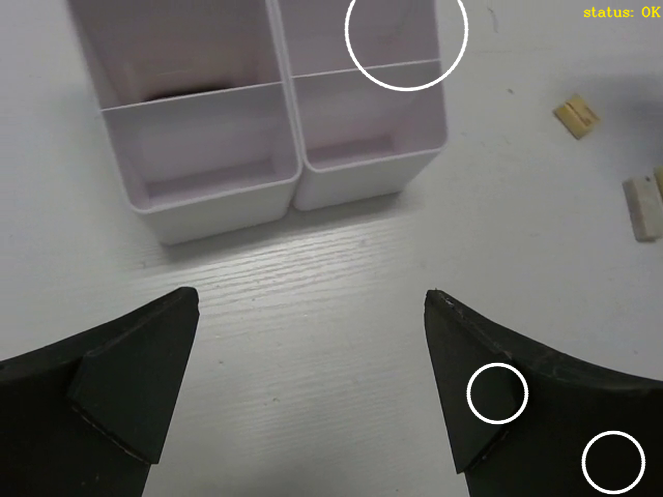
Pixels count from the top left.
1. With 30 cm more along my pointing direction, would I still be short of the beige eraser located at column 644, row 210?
Nope.
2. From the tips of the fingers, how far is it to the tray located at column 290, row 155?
11.6 cm.
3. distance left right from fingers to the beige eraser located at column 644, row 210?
27.7 cm to the right.
